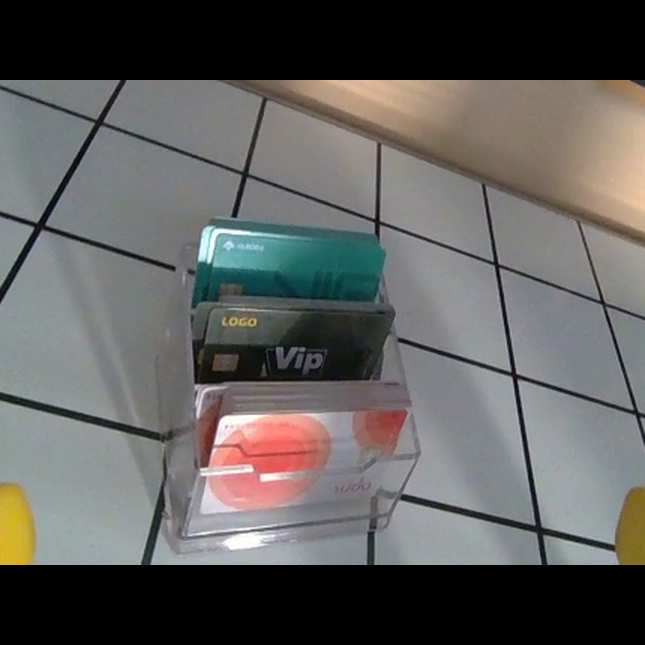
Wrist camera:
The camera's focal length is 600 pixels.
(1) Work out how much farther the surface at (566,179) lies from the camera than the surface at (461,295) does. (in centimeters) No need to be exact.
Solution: 13
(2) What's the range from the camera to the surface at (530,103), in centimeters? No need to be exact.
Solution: 49
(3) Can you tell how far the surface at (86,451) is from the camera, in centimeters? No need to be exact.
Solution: 26
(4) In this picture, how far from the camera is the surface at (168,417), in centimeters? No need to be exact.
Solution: 26
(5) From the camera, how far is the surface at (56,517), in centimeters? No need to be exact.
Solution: 24
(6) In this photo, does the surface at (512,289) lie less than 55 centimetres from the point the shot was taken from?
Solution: Yes
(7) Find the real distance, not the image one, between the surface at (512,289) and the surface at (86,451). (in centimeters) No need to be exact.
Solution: 31
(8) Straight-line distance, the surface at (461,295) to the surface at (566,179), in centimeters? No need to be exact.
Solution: 22
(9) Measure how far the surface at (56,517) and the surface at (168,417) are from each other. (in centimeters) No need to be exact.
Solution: 6
